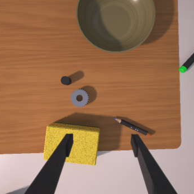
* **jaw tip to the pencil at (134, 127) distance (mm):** 212
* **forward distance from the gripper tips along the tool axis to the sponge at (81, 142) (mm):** 145
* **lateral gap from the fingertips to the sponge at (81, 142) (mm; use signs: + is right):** -42
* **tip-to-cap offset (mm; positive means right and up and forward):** (-76, +12, +195)
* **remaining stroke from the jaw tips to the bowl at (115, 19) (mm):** 250
